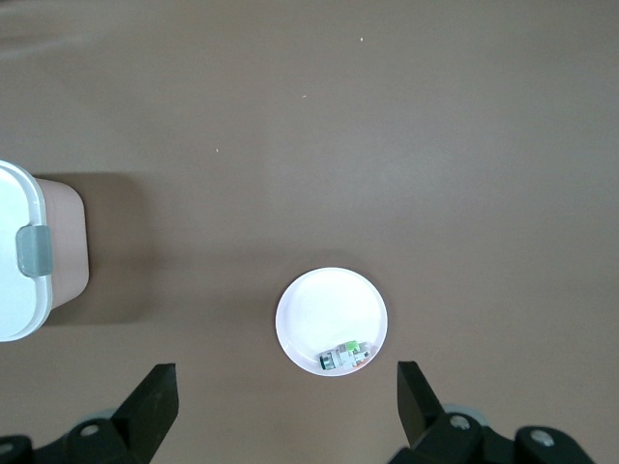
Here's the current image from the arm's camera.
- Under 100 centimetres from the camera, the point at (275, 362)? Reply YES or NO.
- YES
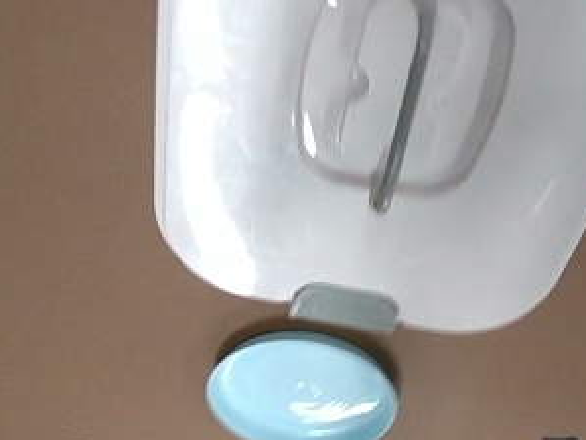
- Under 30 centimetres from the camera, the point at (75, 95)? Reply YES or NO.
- NO
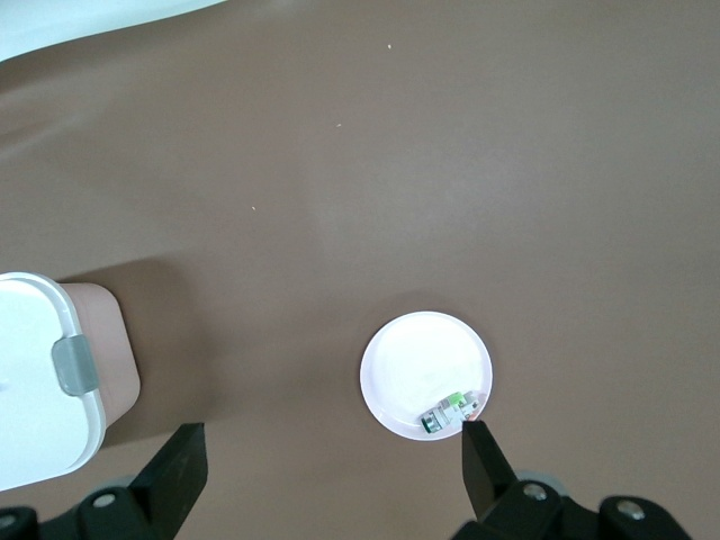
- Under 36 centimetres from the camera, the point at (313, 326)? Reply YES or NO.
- NO
